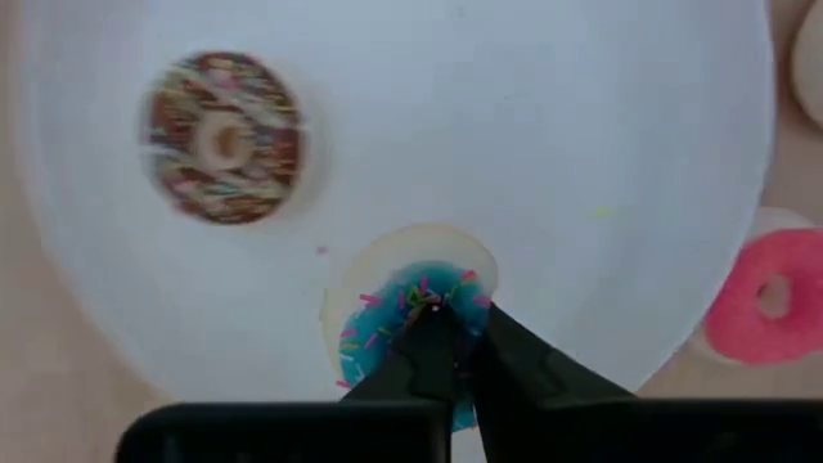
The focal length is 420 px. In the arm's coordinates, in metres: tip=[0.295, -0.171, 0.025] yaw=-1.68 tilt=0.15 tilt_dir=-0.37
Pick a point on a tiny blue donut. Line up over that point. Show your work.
Tiny blue donut: pixel (401, 309)
Spot straight below the gripper: (442, 276)
Gap right in the picture: about -0.013 m
Gap up in the picture: about 0.004 m
Picture right, in the arm's axes = (cos(yaw), sin(yaw)) = (cos(-1.68), sin(-1.68)) = (-0.109, -0.994)
Picture up, in the arm's axes = (-sin(yaw), cos(yaw)) = (0.994, -0.109)
Move = gap right * picture right + gap up * picture up = -0.013 * (-0.109, -0.994) + 0.004 * (0.994, -0.109) = (0.005, 0.012) m
Goal = tip + move = (0.295, -0.171) + (0.005, 0.012) = (0.300, -0.159) m
Length of the move = sqrt(0.005^2 + 0.012^2) = 0.013 m
Lined up before moving (within 0.02 m)? 0.013 < 0.02, so yes
